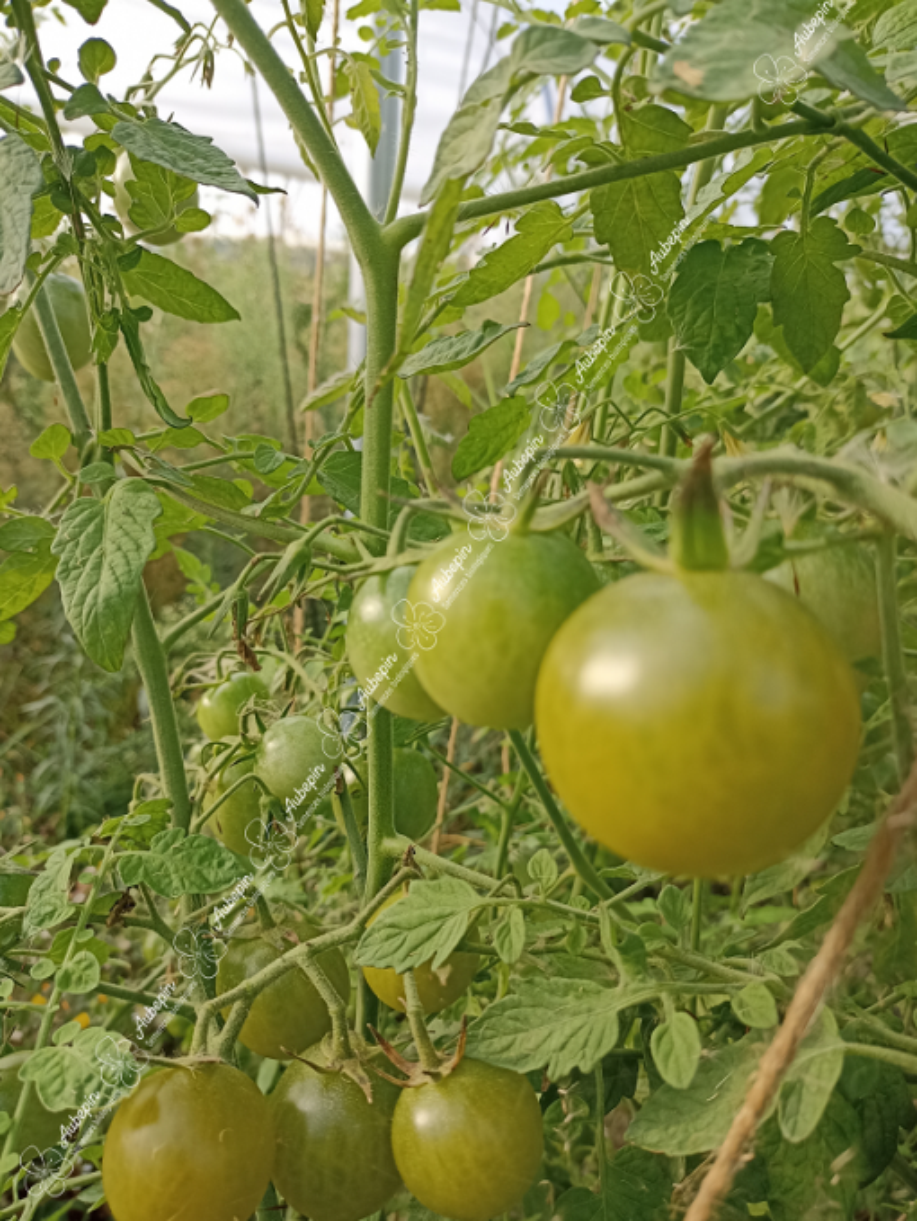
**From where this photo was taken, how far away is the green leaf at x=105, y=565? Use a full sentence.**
The range from the camera to the green leaf at x=105, y=565 is 13.4 inches.

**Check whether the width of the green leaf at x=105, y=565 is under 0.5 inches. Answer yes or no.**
no

